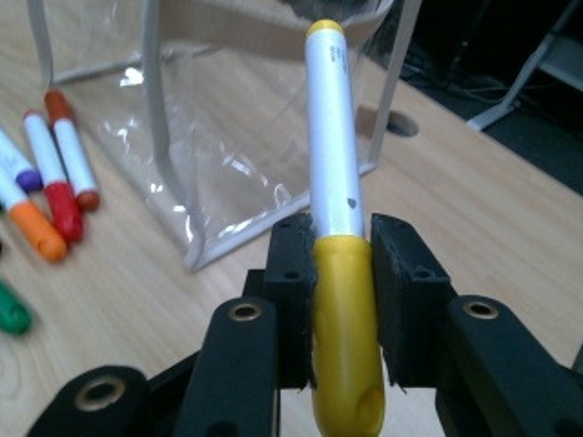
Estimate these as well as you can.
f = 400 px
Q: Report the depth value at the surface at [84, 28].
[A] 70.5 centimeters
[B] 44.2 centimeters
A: [B] 44.2 centimeters
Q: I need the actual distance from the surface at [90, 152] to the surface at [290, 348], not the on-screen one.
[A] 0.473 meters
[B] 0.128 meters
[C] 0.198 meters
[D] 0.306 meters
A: [D] 0.306 meters
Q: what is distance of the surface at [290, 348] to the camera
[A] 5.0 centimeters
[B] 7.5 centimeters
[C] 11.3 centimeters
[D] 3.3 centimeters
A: [B] 7.5 centimeters
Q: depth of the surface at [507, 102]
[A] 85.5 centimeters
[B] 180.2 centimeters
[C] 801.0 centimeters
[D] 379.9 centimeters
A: [B] 180.2 centimeters
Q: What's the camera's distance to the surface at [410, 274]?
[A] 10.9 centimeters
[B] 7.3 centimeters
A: [B] 7.3 centimeters
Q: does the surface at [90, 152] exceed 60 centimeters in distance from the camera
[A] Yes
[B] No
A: [B] No
